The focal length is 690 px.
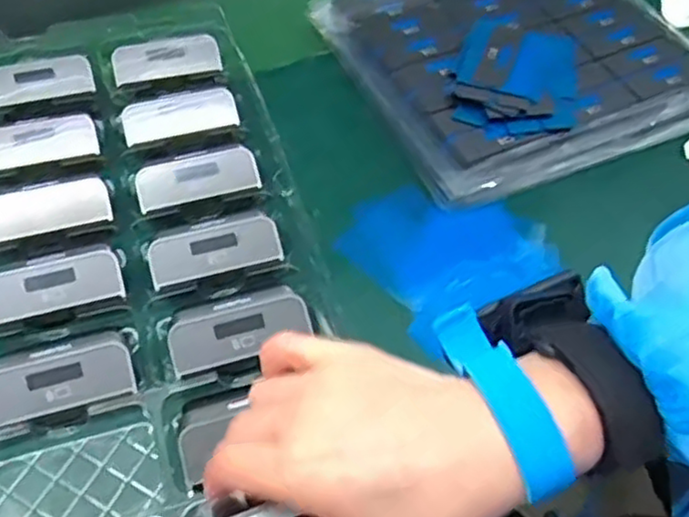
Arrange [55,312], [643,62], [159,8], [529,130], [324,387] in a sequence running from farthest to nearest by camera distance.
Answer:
[159,8] > [643,62] > [529,130] > [55,312] > [324,387]

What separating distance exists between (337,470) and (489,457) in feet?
0.180

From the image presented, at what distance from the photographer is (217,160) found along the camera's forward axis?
17.14 inches

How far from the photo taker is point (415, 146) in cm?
46.8

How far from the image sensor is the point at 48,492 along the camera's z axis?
1.115 ft

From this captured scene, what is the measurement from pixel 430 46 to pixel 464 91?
5.7 centimetres

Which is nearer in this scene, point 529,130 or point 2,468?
point 2,468

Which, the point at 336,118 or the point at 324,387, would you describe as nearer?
the point at 324,387

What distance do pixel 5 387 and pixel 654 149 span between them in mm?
445

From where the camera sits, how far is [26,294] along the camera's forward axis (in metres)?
0.378

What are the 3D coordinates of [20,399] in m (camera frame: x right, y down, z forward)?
(-0.161, 0.070, 0.345)

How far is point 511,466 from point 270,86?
14.39 inches

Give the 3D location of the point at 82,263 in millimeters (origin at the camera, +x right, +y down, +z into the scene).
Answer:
(-147, 3, 388)

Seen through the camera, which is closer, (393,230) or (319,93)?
(393,230)

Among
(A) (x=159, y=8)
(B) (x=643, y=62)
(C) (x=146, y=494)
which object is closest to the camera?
(C) (x=146, y=494)

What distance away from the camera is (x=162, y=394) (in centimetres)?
35.2

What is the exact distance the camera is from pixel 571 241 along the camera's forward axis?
0.544m

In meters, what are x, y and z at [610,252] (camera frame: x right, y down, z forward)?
(0.207, -0.005, 0.534)

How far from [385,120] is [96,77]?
0.209 meters

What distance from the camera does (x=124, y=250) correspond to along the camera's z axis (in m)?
0.421

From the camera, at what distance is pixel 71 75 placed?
48.6 cm

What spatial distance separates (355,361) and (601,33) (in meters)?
0.391

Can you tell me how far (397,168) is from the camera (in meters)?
0.463
